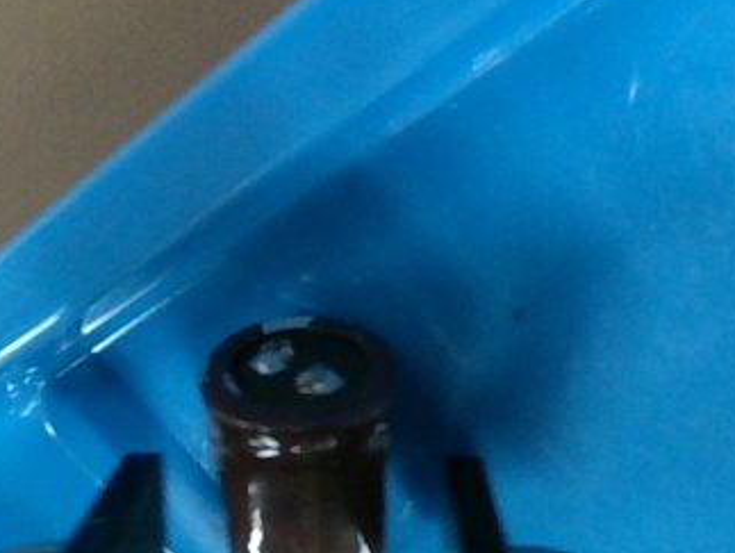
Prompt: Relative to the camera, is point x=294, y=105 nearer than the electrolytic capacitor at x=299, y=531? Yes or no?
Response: Yes.

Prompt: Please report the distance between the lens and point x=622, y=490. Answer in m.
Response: 0.153 m from the camera.

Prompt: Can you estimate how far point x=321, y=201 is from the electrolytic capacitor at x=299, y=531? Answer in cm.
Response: Estimated: 4.8 cm.

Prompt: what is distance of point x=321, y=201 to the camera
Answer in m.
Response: Depth: 0.136 m.

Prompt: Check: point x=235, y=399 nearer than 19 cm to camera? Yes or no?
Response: Yes.

